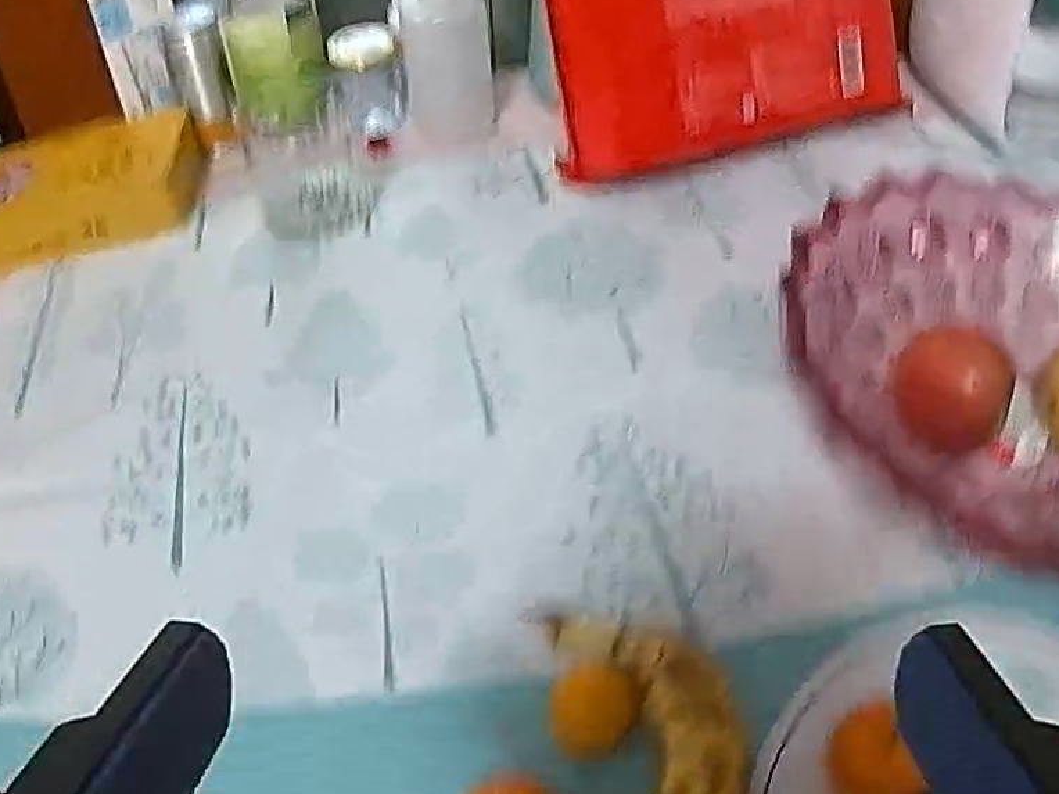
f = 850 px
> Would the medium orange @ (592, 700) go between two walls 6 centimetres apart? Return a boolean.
true
